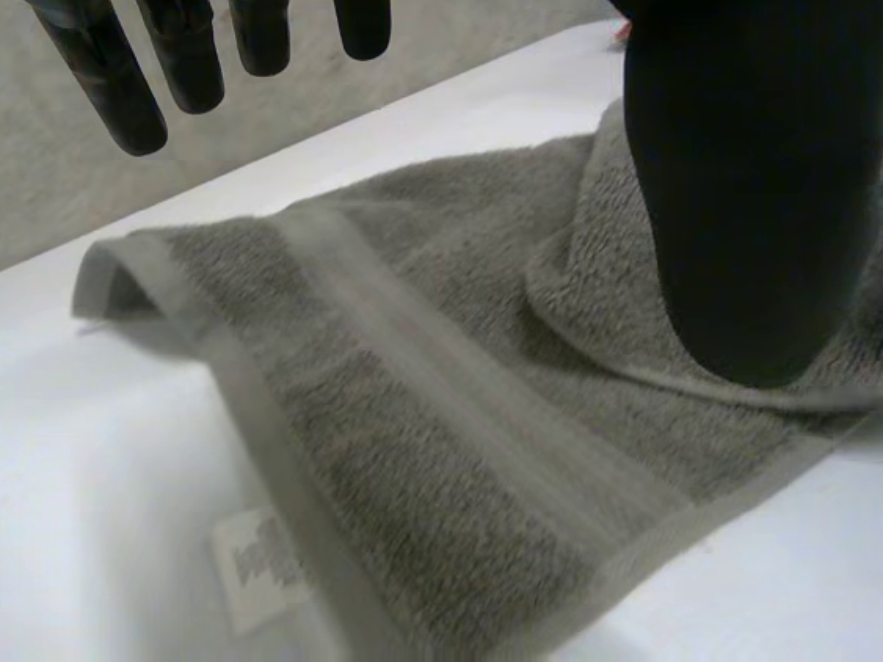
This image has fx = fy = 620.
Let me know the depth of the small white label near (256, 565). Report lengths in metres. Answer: 0.209 metres
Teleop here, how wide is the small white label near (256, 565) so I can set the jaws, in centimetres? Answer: 2.6 centimetres
